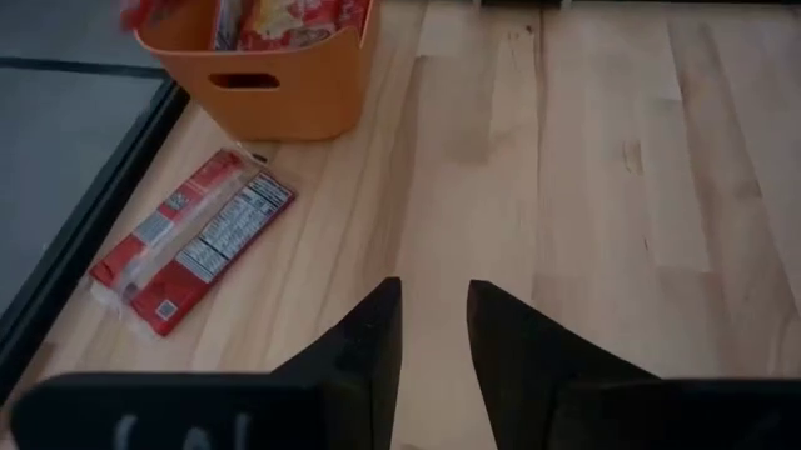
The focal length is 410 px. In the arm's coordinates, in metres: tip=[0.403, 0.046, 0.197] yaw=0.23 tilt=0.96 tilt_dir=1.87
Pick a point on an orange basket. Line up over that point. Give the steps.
Orange basket: pixel (284, 94)
Where the gripper would land: (446, 422)
Gap right in the image ≈ -0.123 m
Gap up in the image ≈ 0.242 m
Image right, in the arm's axes = (cos(yaw), sin(yaw)) = (cos(0.23), sin(0.23)) = (0.974, 0.228)
Image up, in the arm's axes = (-sin(yaw), cos(yaw)) = (-0.228, 0.974)
Move = gap right * image right + gap up * image up = -0.123 * (0.974, 0.228) + 0.242 * (-0.228, 0.974) = (-0.175, 0.208) m
New position = tip + move = (0.403, 0.046) + (-0.175, 0.208) = (0.228, 0.254) m
Distance to move = sqrt((-0.175)^2 + 0.208^2) = 0.272 m
Lined up to begin with (within 0.02 m)? 0.272 >= 0.02, so no
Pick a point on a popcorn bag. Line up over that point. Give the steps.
Popcorn bag: pixel (157, 274)
Where the gripper would land: (446, 422)
Gap right in the image ≈ -0.232 m
Gap up in the image ≈ 0.111 m
Image right, in the arm's axes = (cos(yaw), sin(yaw)) = (cos(0.23), sin(0.23)) = (0.974, 0.228)
Image up, in the arm's axes = (-sin(yaw), cos(yaw)) = (-0.228, 0.974)
Move = gap right * image right + gap up * image up = -0.232 * (0.974, 0.228) + 0.111 * (-0.228, 0.974) = (-0.251, 0.055) m
New position = tip + move = (0.403, 0.046) + (-0.251, 0.055) = (0.152, 0.101) m
Distance to move = sqrt((-0.251)^2 + 0.055^2) = 0.257 m
Lined up to begin with (within 0.02 m)? 0.257 >= 0.02, so no
